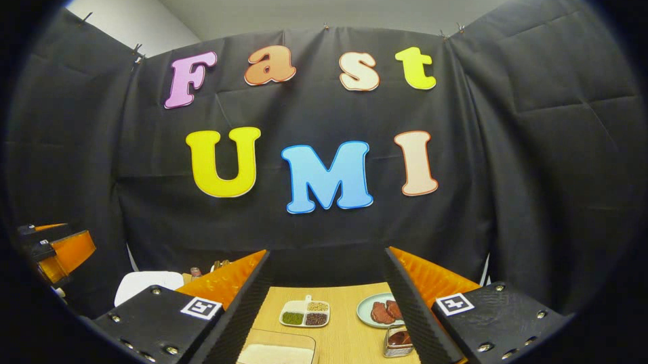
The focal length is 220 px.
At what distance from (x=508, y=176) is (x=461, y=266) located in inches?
19.69

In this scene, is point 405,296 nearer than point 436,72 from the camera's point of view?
Yes

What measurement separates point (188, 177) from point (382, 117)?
883 millimetres

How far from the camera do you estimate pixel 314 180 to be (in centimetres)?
85.8

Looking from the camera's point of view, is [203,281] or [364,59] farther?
[364,59]

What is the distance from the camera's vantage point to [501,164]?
70.7 cm

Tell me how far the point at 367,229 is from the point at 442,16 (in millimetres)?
2425

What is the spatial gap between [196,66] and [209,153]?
21.55 inches

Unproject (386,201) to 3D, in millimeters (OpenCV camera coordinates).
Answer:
(258, 94, 877)

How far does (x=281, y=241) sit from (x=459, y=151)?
901 mm

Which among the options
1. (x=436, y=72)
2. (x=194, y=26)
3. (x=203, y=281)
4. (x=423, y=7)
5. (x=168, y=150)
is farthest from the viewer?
(x=194, y=26)

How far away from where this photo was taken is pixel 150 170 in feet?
2.507

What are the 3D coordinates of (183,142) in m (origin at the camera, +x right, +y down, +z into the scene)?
(-0.613, -0.180, 0.798)

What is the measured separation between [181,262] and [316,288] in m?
0.627

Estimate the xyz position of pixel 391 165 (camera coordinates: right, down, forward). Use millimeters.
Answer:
(281, -75, 880)

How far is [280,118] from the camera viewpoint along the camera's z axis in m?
0.839

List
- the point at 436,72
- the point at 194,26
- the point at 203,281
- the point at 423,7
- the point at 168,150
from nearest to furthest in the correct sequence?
the point at 203,281, the point at 168,150, the point at 436,72, the point at 423,7, the point at 194,26

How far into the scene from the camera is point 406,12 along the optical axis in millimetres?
1425

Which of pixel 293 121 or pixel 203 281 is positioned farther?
pixel 293 121

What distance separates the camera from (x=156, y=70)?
751mm

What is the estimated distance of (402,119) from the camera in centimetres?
89.0

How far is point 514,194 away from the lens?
645 millimetres

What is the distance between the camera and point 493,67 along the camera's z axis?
26.15 inches
